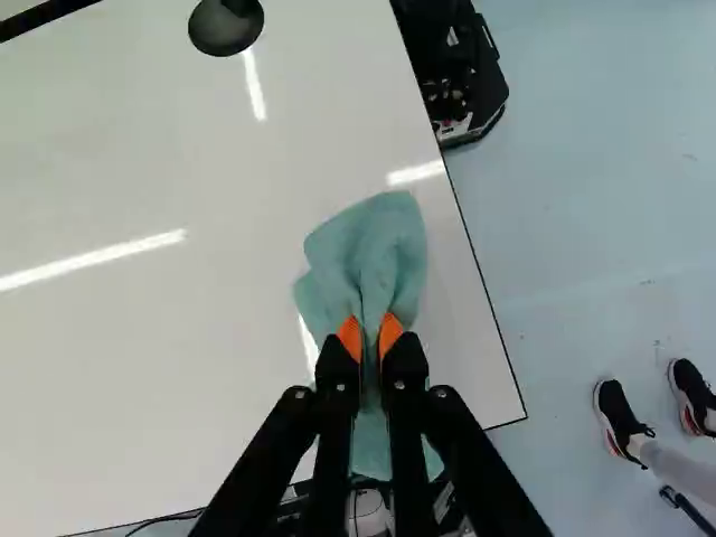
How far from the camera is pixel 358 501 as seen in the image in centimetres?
58.7

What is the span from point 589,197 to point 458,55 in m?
0.746

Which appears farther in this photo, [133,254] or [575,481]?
[575,481]

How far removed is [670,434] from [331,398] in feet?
5.172

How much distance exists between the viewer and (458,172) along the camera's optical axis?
106.1 centimetres

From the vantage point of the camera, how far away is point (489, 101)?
3.151 ft

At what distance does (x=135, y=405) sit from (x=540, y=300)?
1.185 meters

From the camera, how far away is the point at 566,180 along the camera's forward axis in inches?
41.96

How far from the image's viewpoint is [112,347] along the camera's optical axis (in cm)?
26.5

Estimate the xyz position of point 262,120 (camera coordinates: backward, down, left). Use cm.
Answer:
(-28.7, -17.1, 11.5)

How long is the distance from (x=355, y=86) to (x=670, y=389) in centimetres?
153.2

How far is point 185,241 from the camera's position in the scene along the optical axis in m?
0.276

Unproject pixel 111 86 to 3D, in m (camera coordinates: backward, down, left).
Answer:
(-0.293, -0.219, 0.294)

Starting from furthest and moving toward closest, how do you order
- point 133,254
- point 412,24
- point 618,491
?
point 618,491
point 412,24
point 133,254

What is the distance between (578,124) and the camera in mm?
1083

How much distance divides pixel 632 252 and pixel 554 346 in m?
0.498

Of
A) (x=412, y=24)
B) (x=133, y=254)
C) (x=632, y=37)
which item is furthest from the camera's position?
(x=632, y=37)

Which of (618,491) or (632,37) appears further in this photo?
(632,37)

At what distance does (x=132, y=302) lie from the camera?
0.270 m

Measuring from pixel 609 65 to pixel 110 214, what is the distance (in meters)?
1.765

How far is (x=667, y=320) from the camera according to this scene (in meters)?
1.021

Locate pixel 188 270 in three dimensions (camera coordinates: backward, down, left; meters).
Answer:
(-0.273, -0.009, 0.185)
